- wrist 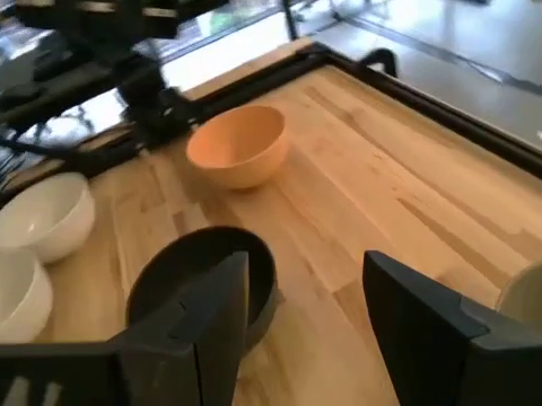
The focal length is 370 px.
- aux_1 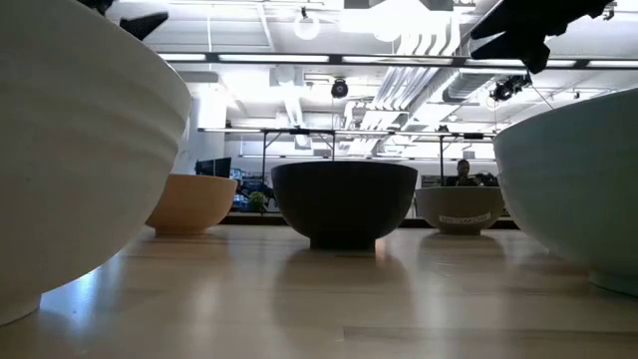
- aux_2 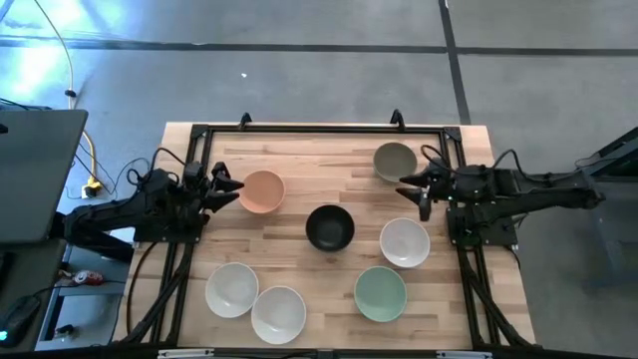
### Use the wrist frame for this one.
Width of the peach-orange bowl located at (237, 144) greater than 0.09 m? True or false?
True

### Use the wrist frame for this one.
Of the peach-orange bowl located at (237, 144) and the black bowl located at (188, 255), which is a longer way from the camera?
The peach-orange bowl

